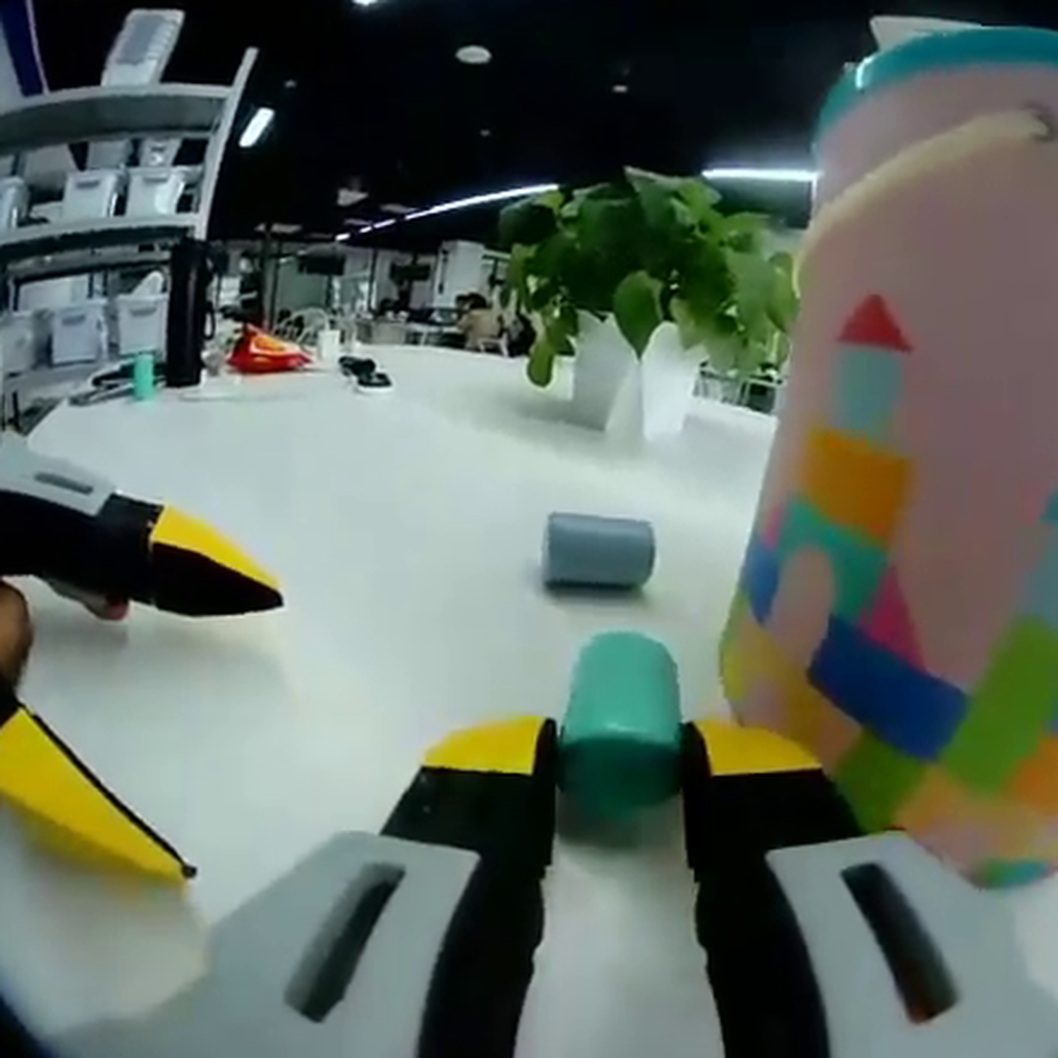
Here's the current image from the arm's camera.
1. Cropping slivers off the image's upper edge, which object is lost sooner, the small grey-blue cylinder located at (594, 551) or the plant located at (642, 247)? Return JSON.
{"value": "the plant"}
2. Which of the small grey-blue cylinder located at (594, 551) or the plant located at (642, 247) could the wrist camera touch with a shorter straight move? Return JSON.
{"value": "the small grey-blue cylinder"}
